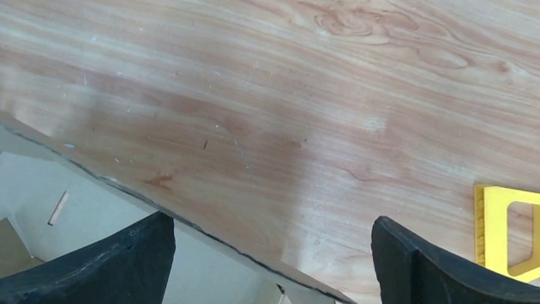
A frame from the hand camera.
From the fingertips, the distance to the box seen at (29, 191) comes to 23.8 cm.
